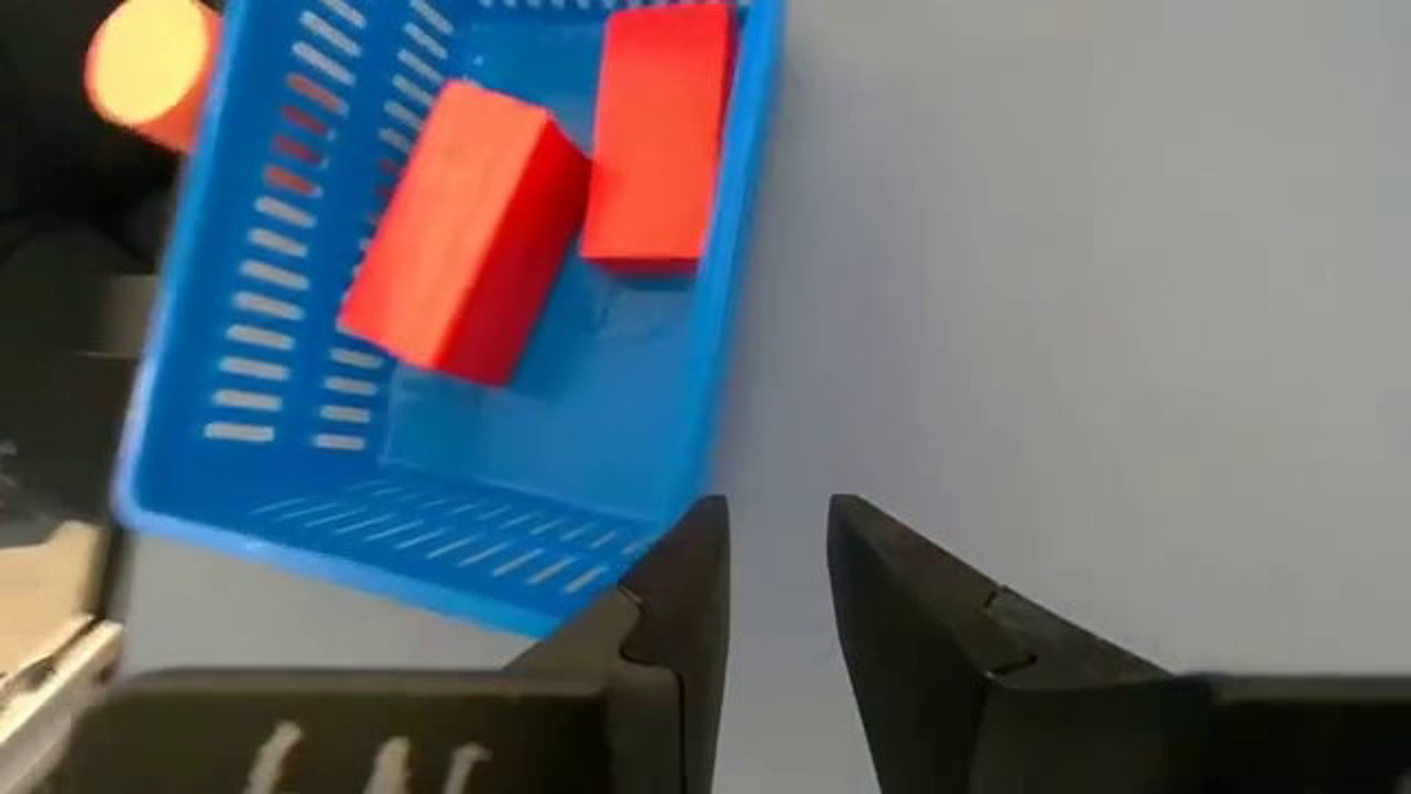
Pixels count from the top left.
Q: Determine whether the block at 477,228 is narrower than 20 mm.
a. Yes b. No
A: b
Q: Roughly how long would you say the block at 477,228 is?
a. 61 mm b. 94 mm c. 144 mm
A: a
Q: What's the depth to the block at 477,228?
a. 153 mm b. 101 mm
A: a
